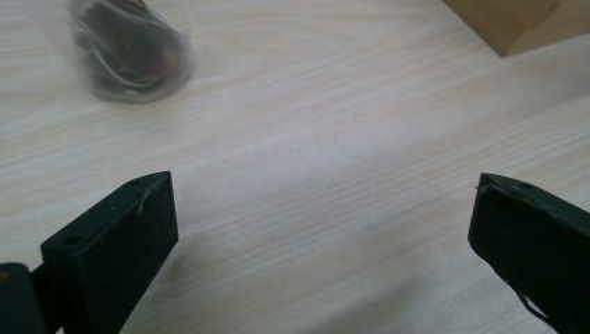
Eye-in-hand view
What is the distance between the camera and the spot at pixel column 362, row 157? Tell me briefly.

12.7 cm from the camera.

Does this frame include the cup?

yep

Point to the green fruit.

The camera can't see the green fruit from here.

